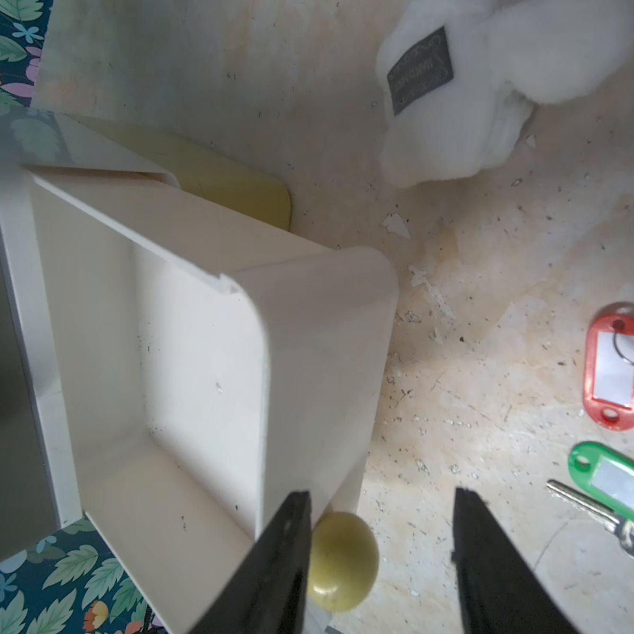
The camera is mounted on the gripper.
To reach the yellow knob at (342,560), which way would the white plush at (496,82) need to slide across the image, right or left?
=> Left.
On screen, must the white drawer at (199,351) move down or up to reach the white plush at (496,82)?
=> Up.
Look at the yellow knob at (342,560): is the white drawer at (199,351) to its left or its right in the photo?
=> Left.
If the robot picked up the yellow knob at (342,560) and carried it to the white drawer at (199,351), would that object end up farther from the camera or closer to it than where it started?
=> Farther.
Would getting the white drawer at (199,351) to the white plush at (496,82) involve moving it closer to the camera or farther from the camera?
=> Closer.
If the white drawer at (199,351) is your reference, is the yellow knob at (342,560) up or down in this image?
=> Down.
